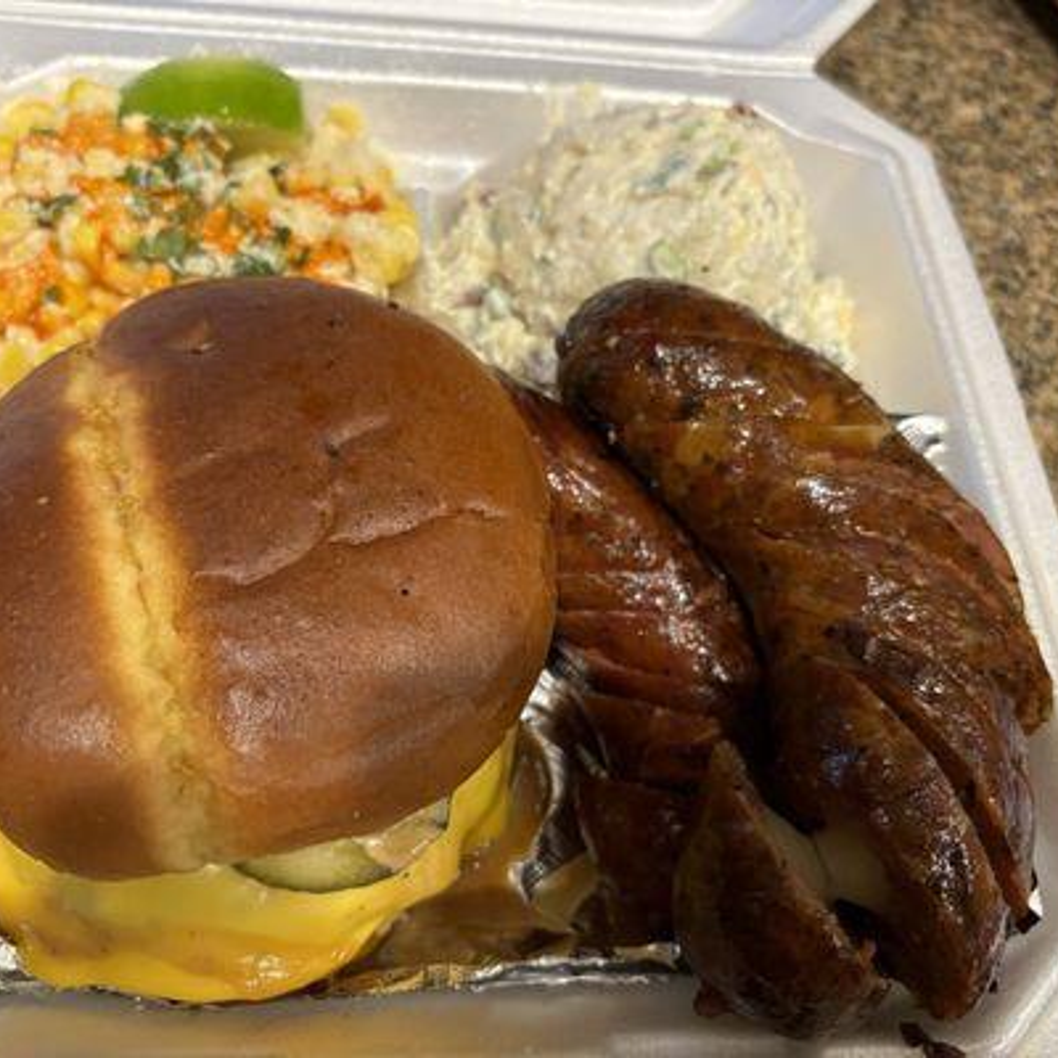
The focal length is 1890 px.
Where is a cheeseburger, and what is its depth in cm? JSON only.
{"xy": [234, 633], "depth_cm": 28.9}
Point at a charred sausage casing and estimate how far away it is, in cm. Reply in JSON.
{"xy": [839, 620], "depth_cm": 33.2}
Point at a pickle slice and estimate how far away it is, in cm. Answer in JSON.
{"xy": [353, 855], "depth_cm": 33.3}
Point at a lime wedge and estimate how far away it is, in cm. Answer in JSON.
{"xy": [223, 99], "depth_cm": 44.6}
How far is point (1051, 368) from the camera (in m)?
0.47
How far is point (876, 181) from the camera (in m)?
0.47
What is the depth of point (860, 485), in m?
0.34
